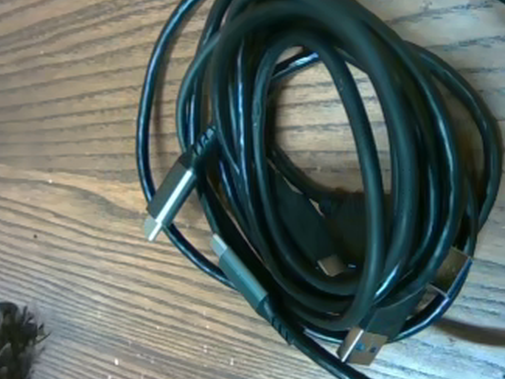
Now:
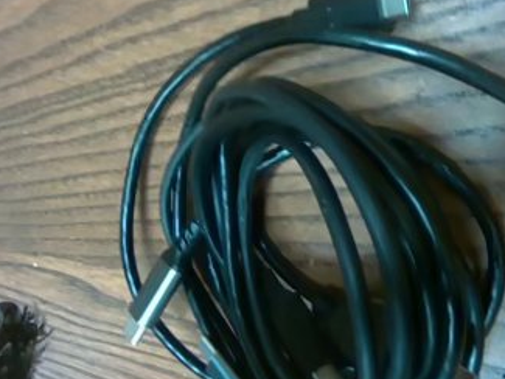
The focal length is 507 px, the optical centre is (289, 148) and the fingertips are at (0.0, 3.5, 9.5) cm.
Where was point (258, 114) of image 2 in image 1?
[284, 8]
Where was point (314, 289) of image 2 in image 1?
[322, 192]
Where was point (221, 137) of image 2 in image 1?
[242, 38]
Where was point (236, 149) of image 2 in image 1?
[254, 54]
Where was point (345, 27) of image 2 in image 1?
out of view
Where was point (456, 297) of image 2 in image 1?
[457, 188]
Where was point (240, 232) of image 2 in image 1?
[253, 136]
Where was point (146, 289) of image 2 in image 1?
[162, 193]
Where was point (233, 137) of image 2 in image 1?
[252, 41]
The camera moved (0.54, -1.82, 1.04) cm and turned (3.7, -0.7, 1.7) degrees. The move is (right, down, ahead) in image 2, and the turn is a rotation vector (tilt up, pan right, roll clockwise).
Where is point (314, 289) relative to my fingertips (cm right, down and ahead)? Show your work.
In image 1: (322, 192)
Lens distortion: small
With the camera's turn undone = (322, 192) rotated by (-3.7, 0.7, -1.7) degrees = (330, 224)
Disparity in y = 224 − 289 = -65 px
Pixels from centre = 224 − 148 = 76 px
Depth = (focal length × move down − pixels from centre × move ahead) ÷ disparity = (507 × (-1.82) − 76 × 1.04) ÷ (-65) = (-922.74 − 79.04) ÷ (-65) = -1001.78 ÷ (-65) = 15.4 cm
Right of the camera = (x − centre x) × depth ÷ focal length = (314 − 289) × 15.4 ÷ 507 = 0.8 cm
Down from the camera = (y − centre y) × depth ÷ focal length = (289 − 148) × 15.4 ÷ 507 = 4.3 cm
From the fingertips = (right, down, depth) − fingertips = (0.8, 4.3, 15.4) − (0.0, 3.5, 9.5) = (0.8, 0.8, 5.9) cm
If I closed now, would that point be between the fingertips? no
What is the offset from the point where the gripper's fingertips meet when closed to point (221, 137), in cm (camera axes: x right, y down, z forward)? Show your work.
In image 1: (242, 38)
Lens distortion: small
With the camera's turn undone = (242, 38) rotated by (-3.7, 0.7, -1.7) degrees = (246, 73)
Disparity in y = 73 − 137 = -64 px
Pixels from centre = 73 − 148 = -75 px
Depth = (focal length × move down − pixels from centre × move ahead) ÷ disparity = (507 × (-1.82) − (-75) × 1.04) ÷ (-64) = (-922.74 − (-78)) ÷ (-64) = -844.74 ÷ (-64) = 13.2 cm
Right of the camera = (x − centre x) × depth ÷ focal length = (221 − 289) × 13.2 ÷ 507 = -1.8 cm
Down from the camera = (y − centre y) × depth ÷ focal length = (137 − 148) × 13.2 ÷ 507 = -0.3 cm
From the fingertips = (right, down, depth) − fingertips = (-1.8, -0.3, 13.2) − (0.0, 3.5, 9.5) = (-1.8, -3.8, 3.7) cm
If I closed now, would that point be between the fingertips? no
